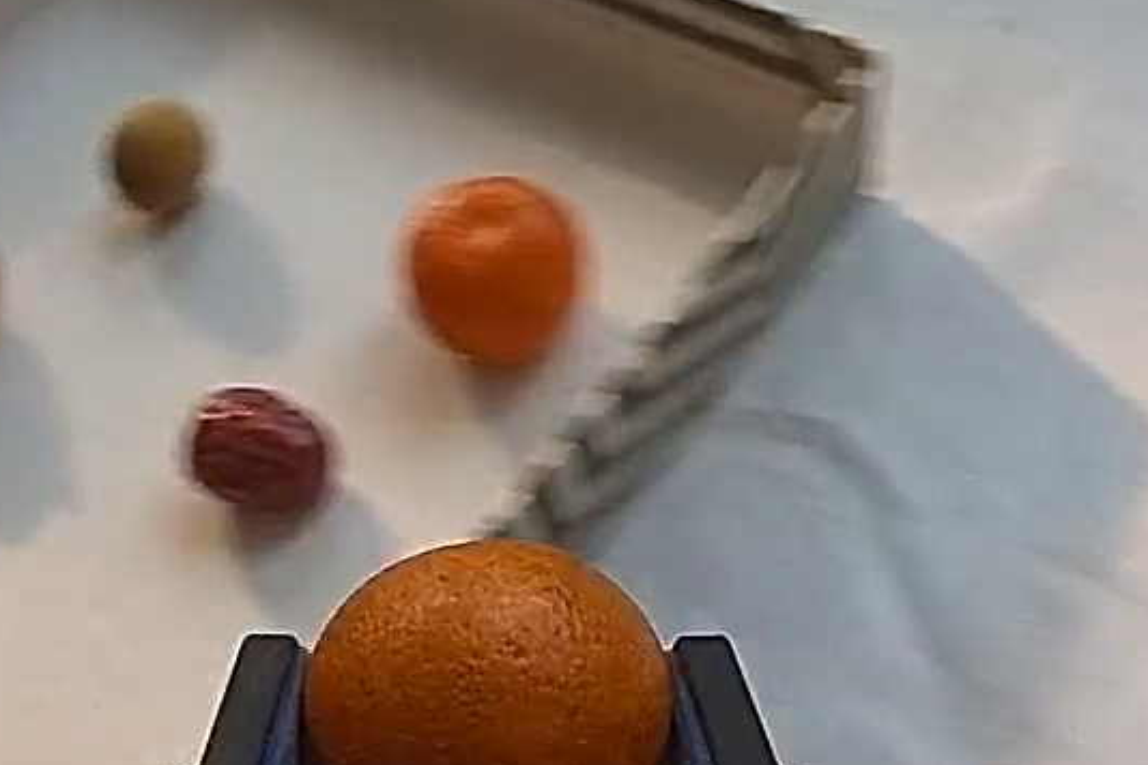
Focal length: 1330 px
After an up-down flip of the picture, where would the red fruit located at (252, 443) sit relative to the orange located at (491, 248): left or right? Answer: left
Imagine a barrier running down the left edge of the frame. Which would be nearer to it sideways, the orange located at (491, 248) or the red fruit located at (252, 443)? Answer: the red fruit
